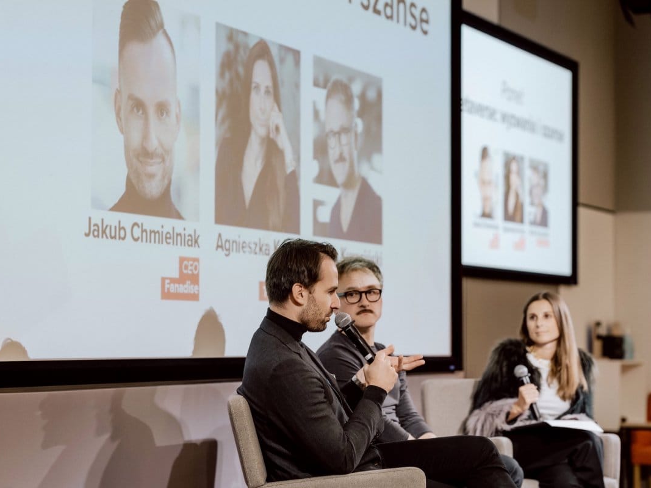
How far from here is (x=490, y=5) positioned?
38.0ft

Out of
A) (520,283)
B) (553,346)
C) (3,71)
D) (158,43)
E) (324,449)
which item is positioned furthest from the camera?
(520,283)

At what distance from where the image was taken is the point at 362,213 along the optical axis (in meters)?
8.93

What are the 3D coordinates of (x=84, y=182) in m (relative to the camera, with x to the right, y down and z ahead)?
(-0.85, -0.22, 6.37)

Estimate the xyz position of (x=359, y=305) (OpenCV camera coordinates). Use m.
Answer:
(0.13, 0.24, 6.96)

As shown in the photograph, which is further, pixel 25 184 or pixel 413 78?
pixel 413 78

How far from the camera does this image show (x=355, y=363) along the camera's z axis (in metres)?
6.67

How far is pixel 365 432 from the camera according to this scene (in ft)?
17.0

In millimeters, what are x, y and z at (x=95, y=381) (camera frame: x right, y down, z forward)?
(-834, 499, 6511)

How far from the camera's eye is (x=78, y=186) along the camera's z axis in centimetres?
632

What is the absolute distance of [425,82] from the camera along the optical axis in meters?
9.93

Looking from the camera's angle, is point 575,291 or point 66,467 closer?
point 66,467

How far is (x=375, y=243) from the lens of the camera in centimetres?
911

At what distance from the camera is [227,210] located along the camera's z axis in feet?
24.6

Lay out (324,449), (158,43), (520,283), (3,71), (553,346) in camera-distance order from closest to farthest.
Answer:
(324,449), (3,71), (158,43), (553,346), (520,283)

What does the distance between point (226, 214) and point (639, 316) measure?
7.30m

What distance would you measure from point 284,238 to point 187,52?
1126mm

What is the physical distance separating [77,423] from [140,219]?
866 millimetres

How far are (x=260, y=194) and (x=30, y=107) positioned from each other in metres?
1.90

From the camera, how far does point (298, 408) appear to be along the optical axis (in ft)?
16.3

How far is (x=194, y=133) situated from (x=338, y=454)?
2.51 meters

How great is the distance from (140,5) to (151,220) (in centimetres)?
82

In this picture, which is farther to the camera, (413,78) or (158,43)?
(413,78)
